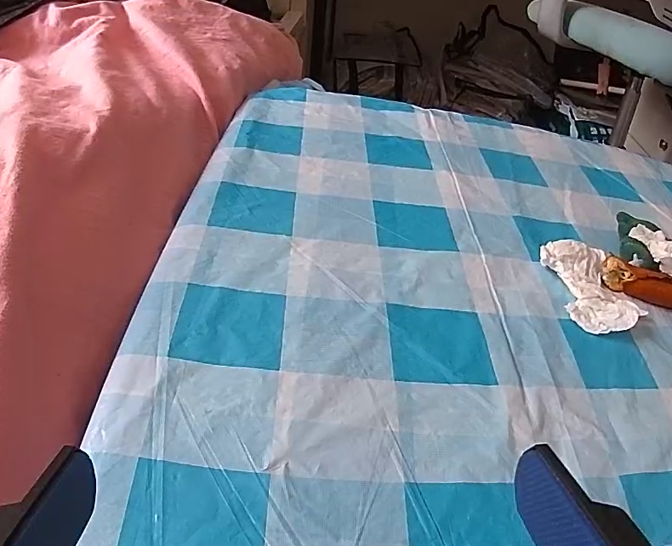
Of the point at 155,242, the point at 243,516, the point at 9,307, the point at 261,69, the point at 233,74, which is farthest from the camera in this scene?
the point at 261,69

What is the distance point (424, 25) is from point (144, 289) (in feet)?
5.07

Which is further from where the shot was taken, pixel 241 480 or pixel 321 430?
pixel 321 430

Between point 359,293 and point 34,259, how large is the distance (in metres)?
0.18

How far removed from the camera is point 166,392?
224 millimetres

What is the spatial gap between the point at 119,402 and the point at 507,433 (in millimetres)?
179

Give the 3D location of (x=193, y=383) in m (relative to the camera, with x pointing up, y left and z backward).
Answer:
(-0.050, 0.065, -0.232)

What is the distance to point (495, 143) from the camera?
19.12 inches

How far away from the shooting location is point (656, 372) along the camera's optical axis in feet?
0.89

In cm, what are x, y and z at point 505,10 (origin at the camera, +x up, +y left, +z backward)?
(84.7, -55.3, -147.7)

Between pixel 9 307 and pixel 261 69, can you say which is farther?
pixel 261 69

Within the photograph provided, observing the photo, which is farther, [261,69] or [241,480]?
[261,69]

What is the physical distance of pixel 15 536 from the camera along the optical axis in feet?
0.22

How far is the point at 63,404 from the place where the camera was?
0.22 meters

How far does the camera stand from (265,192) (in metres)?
0.37

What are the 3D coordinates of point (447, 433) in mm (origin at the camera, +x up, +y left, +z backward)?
(-72, -52, -227)

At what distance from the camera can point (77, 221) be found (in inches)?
11.17

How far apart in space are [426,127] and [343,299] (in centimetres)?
26.6

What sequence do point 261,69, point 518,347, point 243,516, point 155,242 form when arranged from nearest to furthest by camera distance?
point 243,516, point 518,347, point 155,242, point 261,69

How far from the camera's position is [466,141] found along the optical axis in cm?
47.9

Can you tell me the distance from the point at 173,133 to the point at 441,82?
1.18 m

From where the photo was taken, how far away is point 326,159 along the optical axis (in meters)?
0.42

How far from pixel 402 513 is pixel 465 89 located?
140.0 centimetres
